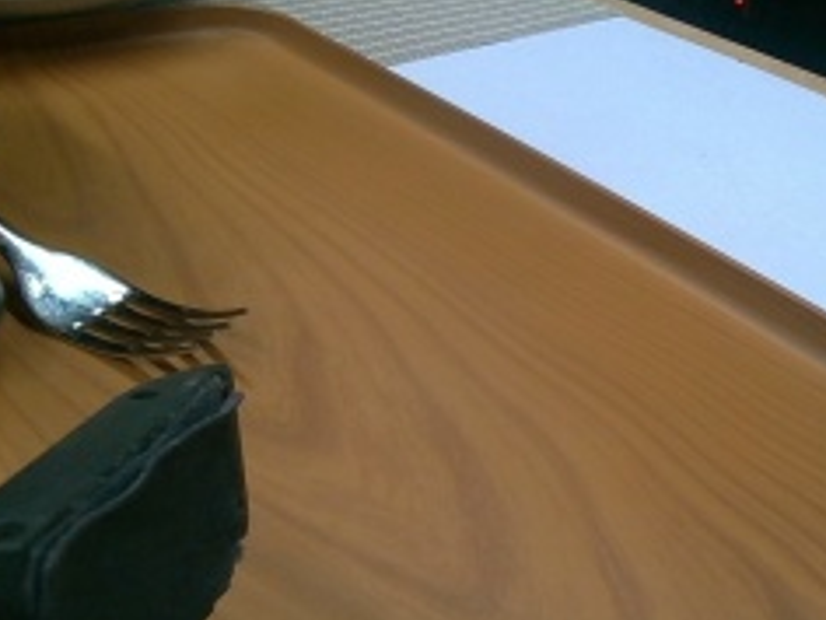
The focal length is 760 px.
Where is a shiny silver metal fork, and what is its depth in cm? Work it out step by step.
Location: (85, 306)
Edges: (84, 344), (110, 275)
Span in pixels = sqrt((110 - 84)^2 + (344 - 275)^2) = 74 px
Physical span: about 1.9 cm
Distance from the camera = focal length * physical span / span in pixels = 760 * 1.9 / 74 = 19.5 cm
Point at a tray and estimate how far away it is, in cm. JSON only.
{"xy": [593, 562], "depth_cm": 16.1}
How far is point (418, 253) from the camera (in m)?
0.240
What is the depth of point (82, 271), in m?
0.193
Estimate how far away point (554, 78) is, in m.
0.385
